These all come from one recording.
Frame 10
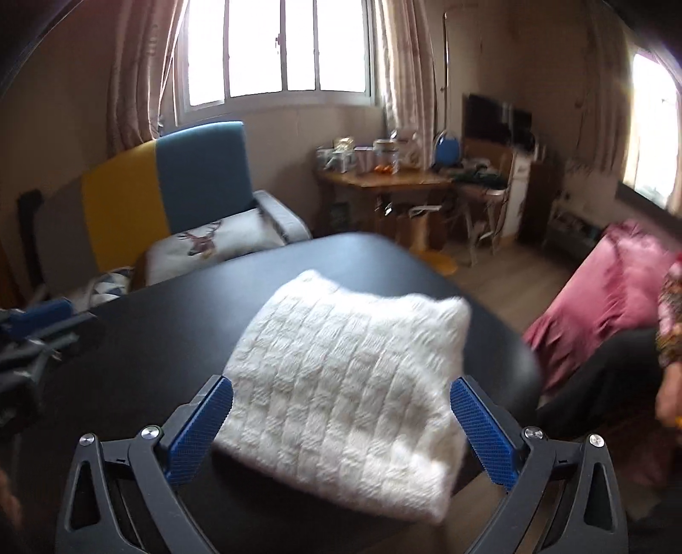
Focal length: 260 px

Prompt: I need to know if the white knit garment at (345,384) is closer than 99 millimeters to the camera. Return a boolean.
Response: False

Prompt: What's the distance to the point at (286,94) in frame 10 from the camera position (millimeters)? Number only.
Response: 1074

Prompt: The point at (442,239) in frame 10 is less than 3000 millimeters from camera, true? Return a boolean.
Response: True

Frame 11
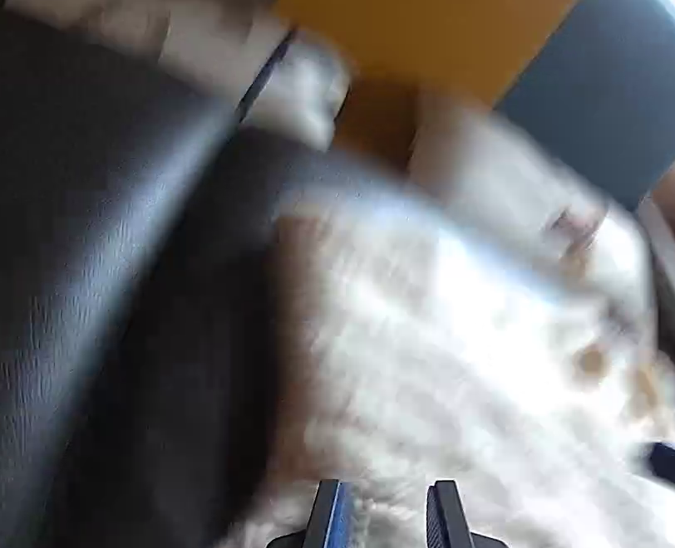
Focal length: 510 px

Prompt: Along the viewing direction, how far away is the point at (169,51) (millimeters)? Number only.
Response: 482

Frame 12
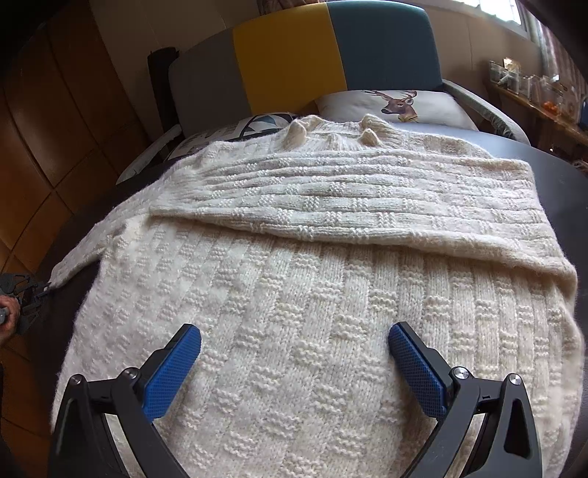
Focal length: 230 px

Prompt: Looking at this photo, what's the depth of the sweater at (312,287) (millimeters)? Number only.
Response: 130

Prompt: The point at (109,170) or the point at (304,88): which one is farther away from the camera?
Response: point at (109,170)

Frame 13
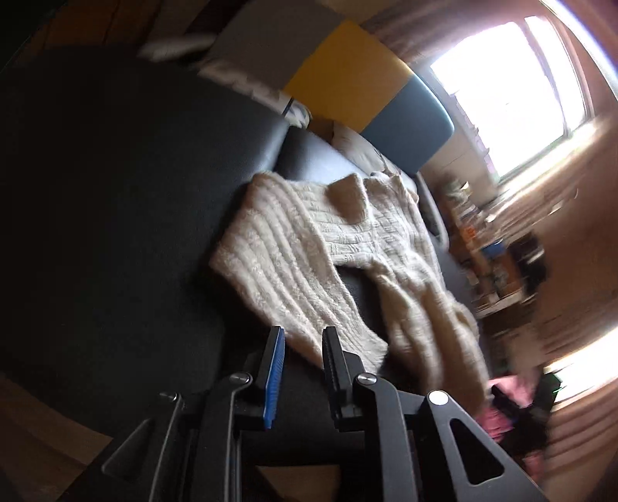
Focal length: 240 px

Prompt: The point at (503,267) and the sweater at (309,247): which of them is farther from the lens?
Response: point at (503,267)

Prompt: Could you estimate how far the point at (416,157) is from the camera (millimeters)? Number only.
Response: 987

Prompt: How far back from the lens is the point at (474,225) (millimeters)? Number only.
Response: 1291

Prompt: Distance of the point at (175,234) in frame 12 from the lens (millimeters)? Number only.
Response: 198

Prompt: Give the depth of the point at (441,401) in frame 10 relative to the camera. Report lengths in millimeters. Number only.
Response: 191

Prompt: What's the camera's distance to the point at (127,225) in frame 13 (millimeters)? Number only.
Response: 168

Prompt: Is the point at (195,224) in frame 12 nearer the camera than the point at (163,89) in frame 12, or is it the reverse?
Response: point at (195,224) in frame 12

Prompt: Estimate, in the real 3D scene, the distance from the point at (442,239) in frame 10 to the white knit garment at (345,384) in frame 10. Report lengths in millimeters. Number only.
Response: 1306

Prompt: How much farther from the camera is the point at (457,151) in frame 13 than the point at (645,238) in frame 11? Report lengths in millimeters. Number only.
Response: 329

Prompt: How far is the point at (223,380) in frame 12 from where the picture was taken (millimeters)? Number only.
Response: 106

